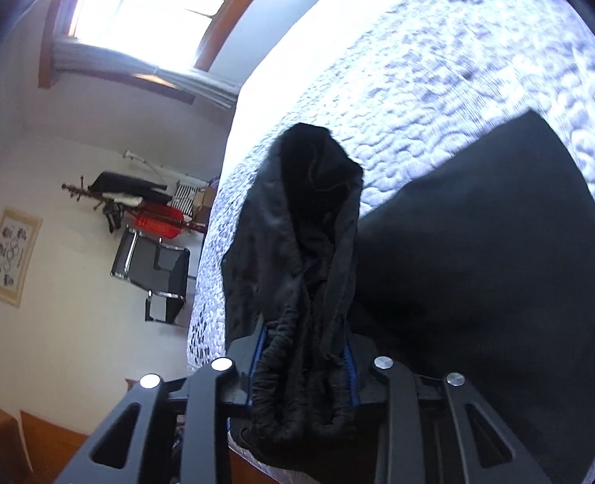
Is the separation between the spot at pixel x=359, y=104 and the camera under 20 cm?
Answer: nope
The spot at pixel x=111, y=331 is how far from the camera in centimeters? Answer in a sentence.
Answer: The camera sees the spot at pixel x=111, y=331 at a depth of 164.4 cm.
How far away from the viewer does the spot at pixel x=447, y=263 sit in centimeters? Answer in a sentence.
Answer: The range from the camera to the spot at pixel x=447, y=263 is 11.3 cm.
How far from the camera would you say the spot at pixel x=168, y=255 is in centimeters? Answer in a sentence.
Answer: The spot at pixel x=168, y=255 is at a depth of 191.6 cm.
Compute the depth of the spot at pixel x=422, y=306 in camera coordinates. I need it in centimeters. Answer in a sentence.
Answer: The estimated depth of the spot at pixel x=422, y=306 from the camera is 12.0 cm.
